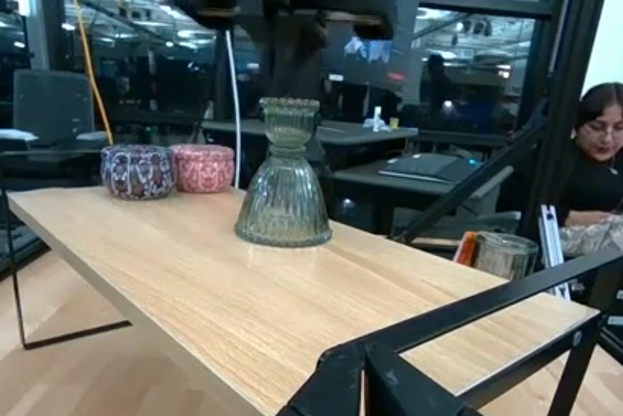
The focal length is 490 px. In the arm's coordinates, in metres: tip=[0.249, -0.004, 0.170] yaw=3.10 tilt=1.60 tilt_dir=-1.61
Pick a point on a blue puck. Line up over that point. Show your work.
Blue puck: pixel (137, 169)
Going straight down, the gripper lands: below the image
Gap right in the image ~ -0.154 m
Gap up in the image ~ 0.315 m
Image right, in the arm's axes = (cos(yaw), sin(yaw)) = (cos(3.10), sin(3.10)) = (-0.999, 0.042)
Image up, in the arm's axes = (-sin(yaw), cos(yaw)) = (-0.042, -0.999)
Move = gap right * image right + gap up * image up = -0.154 * (-0.999, 0.042) + 0.315 * (-0.042, -0.999) = (0.141, -0.321) m
New position = tip + move = (0.249, -0.004) + (0.141, -0.321) = (0.390, -0.325) m
Distance to move = sqrt(0.141**2 + (-0.321)**2) = 0.351 m
Already lined up (within 0.02 m)? 0.351 >= 0.02, so no
